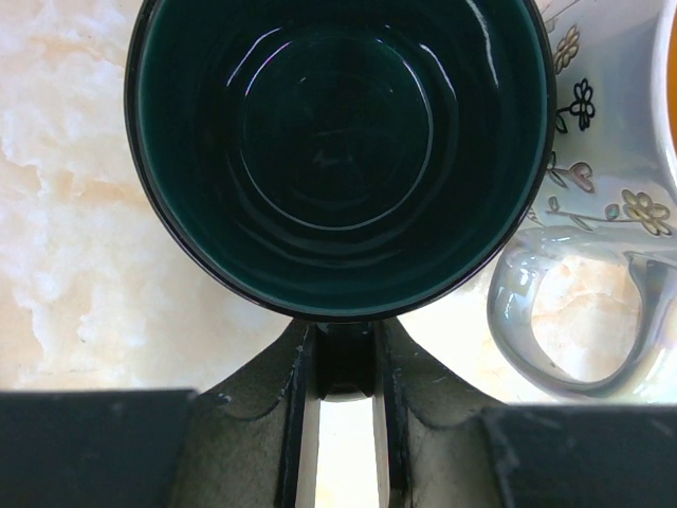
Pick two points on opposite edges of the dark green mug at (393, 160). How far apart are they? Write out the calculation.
True size ≈ 8.7 cm
Opposite edges: (134, 160), (546, 160)
Size in the image = 546 - 134 = 412 px
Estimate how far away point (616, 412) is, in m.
0.033
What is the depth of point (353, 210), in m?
0.131
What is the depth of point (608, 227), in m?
0.105
